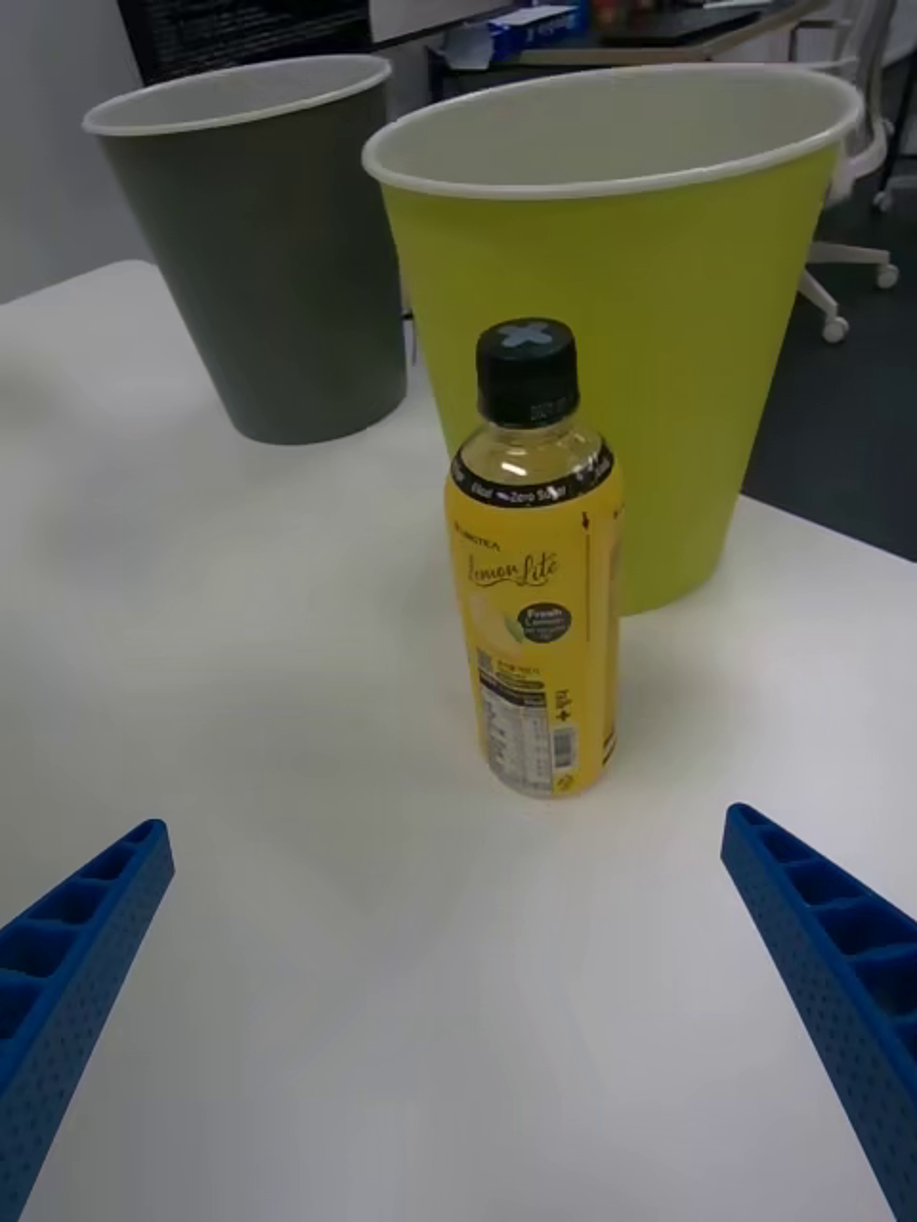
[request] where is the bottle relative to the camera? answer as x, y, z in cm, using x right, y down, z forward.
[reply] (2.6, -3.1, 23.6)
